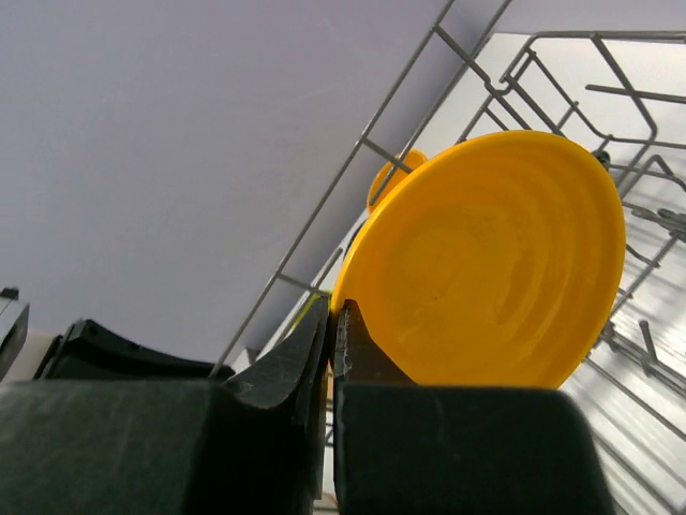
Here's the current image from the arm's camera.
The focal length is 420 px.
point (498, 377) range from camera:
186 millimetres
point (455, 37) behind point (507, 124) (depth):
147 millimetres
point (163, 176) camera range:
641 millimetres
